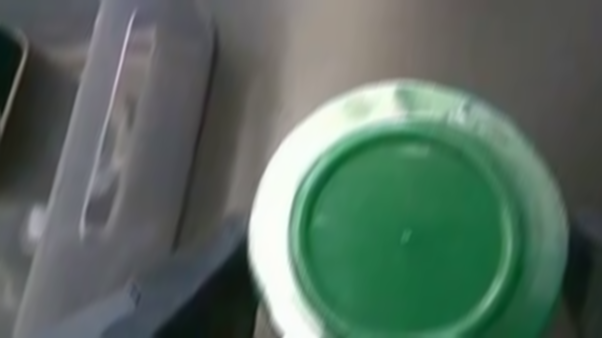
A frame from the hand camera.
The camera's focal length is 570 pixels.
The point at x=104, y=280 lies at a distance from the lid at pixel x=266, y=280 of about 7.5 cm.
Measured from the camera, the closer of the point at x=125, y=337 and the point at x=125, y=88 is the point at x=125, y=337.
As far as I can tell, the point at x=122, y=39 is 12.8 cm from the camera.
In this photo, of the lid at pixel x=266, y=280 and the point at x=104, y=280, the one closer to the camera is the lid at pixel x=266, y=280.
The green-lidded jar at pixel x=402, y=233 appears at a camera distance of 8.2 cm.
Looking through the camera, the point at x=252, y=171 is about 19.6 cm away.
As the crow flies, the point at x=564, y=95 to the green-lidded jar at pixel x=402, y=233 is 13.1 cm.
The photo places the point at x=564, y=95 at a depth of 18.4 cm.
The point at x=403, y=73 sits 19.4 cm from the camera.
